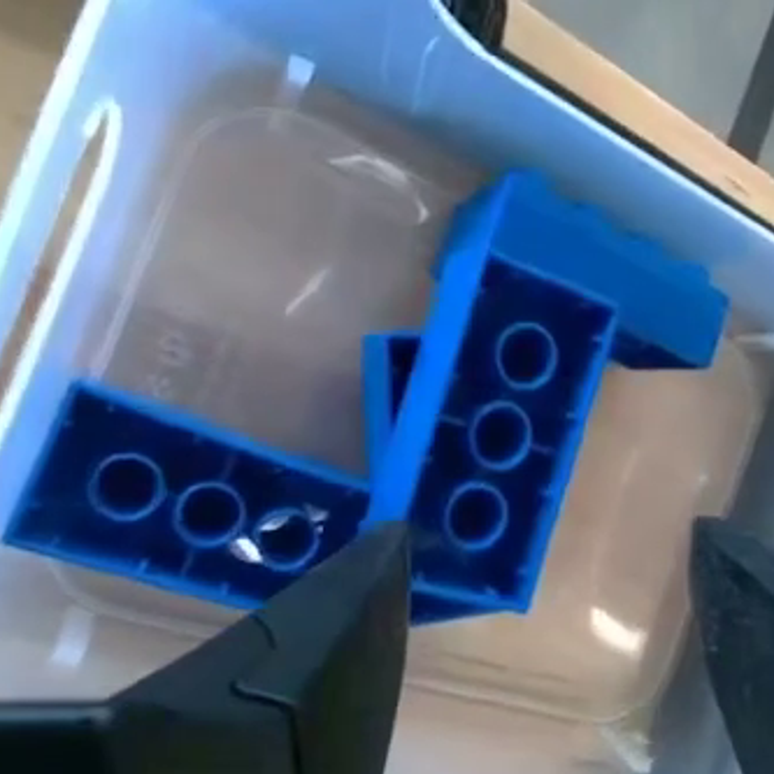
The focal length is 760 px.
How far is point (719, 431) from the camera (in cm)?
23.3
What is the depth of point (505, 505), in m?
0.151
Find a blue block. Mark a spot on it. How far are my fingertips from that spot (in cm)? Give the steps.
Where the fingertips would meet: at (558, 551), depth ≈ 10.9 cm
Blue block: at (159, 500), depth ≈ 14.1 cm
Ahead = object depth - fingertip depth = 14.1 - 10.9 = 3.2 cm
Right of the fingertips ≈ -7.2 cm
Down from the fingertips ≈ -0.4 cm
Distance = sqrt(ahead^2 + right^2 + down^2) = sqrt(3.2^2 + (-7.2)^2 + (-0.4)^2) = 7.9 cm
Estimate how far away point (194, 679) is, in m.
0.062
